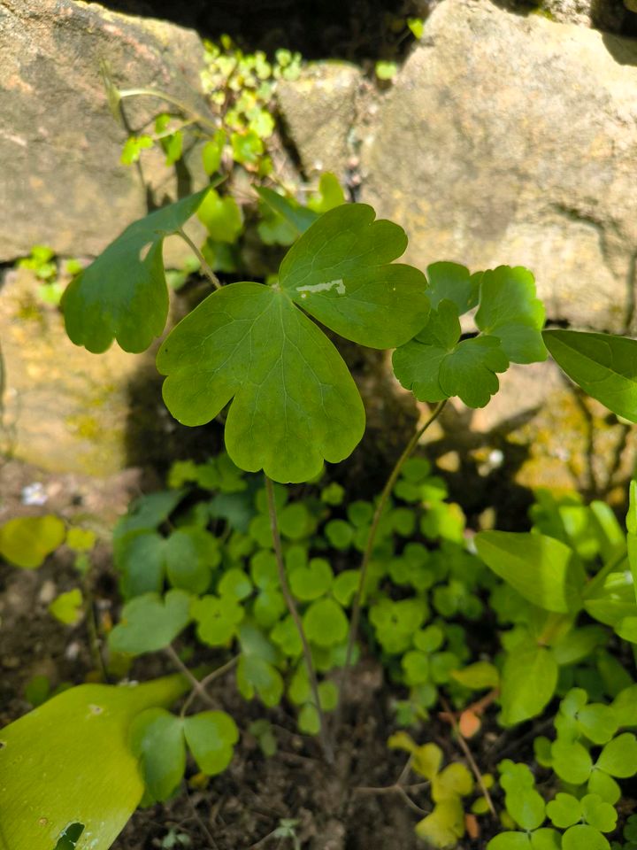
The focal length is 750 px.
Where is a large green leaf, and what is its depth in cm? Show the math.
Pixel: (293, 348)
Edges: (226, 446), (399, 228)
Span in the image = √((399 − 226)² + (446 − 228)²) = 278 px
Actual span ≈ 8.2 cm
Distance = focal length × actual span / span in the image = 750 × 8.2 / 278 = 22.1 cm
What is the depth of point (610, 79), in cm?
29.4
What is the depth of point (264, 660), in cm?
31.6
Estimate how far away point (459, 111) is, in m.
0.31
